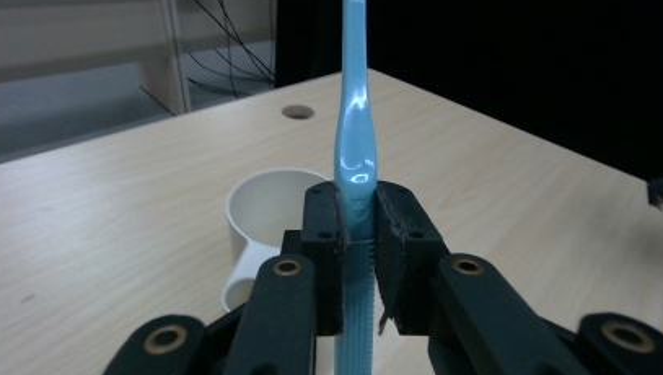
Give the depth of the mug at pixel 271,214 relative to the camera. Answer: Seen from the camera, the mug at pixel 271,214 lies at a depth of 25.6 centimetres.
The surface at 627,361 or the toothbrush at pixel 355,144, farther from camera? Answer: Depth comparison of the surface at 627,361 and the toothbrush at pixel 355,144: the farther is the toothbrush at pixel 355,144.
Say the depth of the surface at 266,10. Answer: The range from the camera to the surface at 266,10 is 169.9 centimetres.
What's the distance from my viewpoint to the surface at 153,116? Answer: In this image, the depth of the surface at 153,116 is roughly 178.0 centimetres.
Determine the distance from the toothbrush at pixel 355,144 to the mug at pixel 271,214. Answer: The real-world distance between the toothbrush at pixel 355,144 and the mug at pixel 271,214 is approximately 16.8 centimetres.
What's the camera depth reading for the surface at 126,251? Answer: The depth of the surface at 126,251 is 29.1 centimetres.
